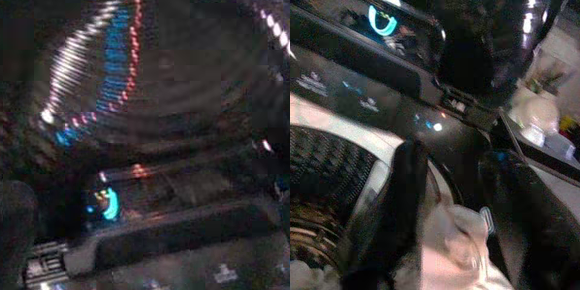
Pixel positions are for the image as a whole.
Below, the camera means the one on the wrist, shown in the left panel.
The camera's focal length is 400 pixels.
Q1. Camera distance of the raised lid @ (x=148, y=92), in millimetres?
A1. 417

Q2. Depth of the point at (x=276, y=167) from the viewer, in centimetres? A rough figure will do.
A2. 42

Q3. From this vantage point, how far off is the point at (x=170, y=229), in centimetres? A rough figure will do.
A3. 40

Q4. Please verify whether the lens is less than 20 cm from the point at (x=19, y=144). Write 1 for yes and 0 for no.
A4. 0

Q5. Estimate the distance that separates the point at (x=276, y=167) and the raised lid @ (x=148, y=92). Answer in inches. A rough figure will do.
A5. 6

